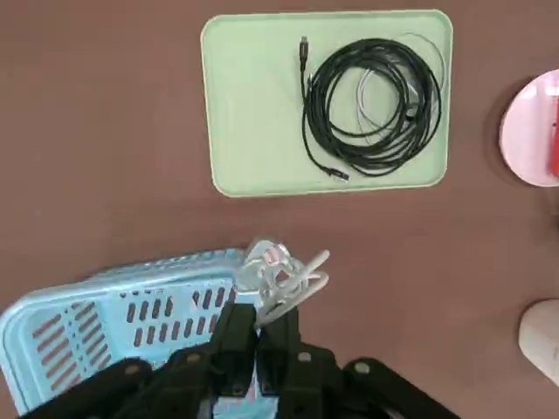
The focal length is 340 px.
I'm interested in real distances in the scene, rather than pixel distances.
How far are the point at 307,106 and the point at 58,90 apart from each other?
14.61 inches

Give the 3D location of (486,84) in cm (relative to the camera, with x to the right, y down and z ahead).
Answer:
(32.7, -20.7, 53.7)

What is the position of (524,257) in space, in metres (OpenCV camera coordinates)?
(0.435, 0.081, 0.601)

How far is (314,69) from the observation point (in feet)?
1.685

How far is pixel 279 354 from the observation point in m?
0.113

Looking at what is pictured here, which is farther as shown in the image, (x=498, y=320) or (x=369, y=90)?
(x=498, y=320)

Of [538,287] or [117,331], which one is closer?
[117,331]

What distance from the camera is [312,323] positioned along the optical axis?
0.598m

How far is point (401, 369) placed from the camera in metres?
0.629

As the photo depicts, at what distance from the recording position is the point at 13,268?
543mm

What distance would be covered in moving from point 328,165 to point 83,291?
14.96 inches

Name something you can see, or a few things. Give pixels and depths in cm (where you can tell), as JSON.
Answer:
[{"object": "green tray", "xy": [254, 105], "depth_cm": 51.8}, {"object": "black cable", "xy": [371, 105]}, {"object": "charger", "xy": [281, 278]}, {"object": "blue basket", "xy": [114, 300]}]

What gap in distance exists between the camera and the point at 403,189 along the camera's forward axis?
0.561 metres

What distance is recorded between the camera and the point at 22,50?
483 mm

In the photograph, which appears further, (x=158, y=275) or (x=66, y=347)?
(x=66, y=347)

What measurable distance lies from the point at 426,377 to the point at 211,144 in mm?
579

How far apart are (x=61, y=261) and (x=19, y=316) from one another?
17.4cm

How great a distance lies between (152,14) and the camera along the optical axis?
1.592 feet
